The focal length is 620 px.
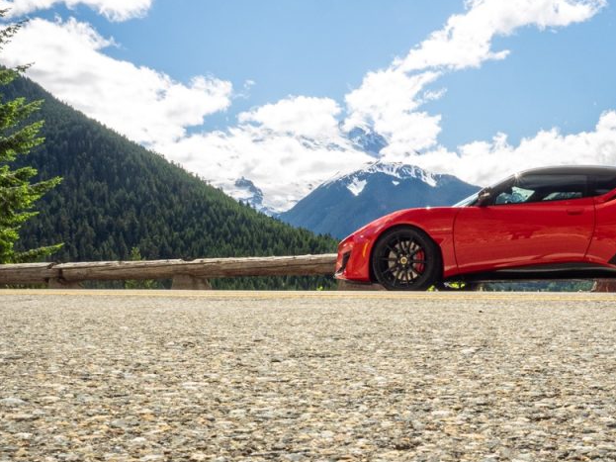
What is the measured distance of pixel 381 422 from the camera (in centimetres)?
189

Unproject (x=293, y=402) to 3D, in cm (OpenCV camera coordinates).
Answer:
(-5, 59, 216)

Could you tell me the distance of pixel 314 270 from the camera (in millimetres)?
9847

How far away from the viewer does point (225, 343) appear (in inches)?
132

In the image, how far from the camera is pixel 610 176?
6.90 meters

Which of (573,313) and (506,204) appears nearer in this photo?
(573,313)

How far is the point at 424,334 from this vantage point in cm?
354

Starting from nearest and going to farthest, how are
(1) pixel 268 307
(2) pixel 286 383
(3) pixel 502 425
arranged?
(3) pixel 502 425 < (2) pixel 286 383 < (1) pixel 268 307

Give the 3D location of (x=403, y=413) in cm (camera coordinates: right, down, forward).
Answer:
(31, 59, 199)

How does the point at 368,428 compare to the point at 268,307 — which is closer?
the point at 368,428

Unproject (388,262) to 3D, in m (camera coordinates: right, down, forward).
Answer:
(0.98, 0.38, 7.49)

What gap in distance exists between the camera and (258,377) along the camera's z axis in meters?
2.55

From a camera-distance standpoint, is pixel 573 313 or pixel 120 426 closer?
pixel 120 426

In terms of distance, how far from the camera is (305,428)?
6.12 feet

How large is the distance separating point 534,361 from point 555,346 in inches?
16.1

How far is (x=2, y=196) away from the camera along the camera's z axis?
17.4 m

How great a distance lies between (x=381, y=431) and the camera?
1.81 m

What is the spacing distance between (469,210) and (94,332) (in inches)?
184

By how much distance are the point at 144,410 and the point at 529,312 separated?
3.25 m

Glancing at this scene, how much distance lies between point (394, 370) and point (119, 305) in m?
3.76

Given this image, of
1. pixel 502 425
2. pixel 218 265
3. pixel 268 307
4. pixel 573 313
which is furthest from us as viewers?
pixel 218 265

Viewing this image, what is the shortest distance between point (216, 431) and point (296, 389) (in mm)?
523

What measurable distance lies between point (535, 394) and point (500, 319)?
6.81ft
